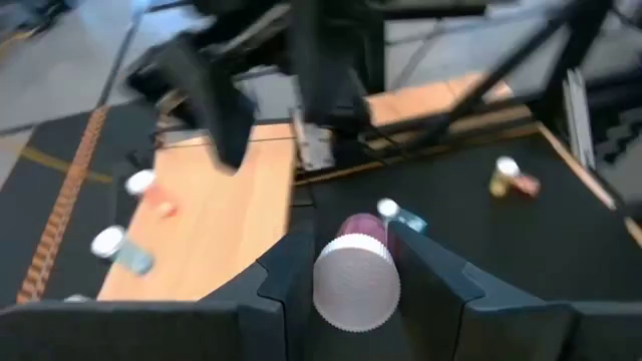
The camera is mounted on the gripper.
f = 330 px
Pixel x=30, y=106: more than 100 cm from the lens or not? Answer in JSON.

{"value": true}

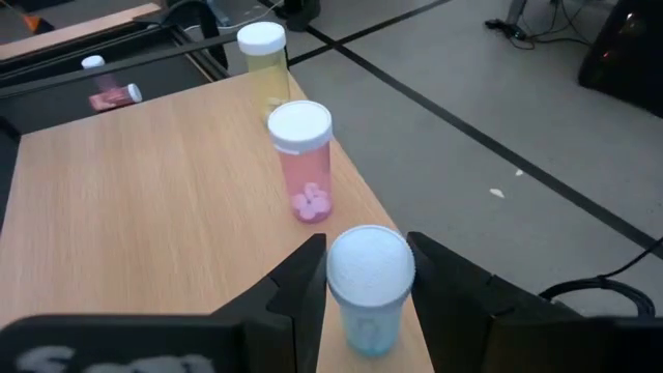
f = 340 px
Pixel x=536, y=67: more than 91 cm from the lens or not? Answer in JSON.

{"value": true}

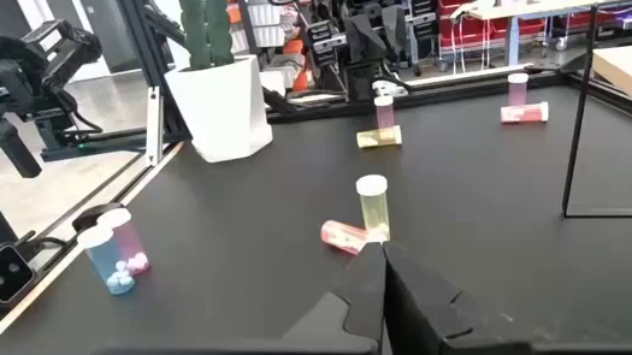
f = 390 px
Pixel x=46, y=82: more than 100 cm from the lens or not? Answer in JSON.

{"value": false}

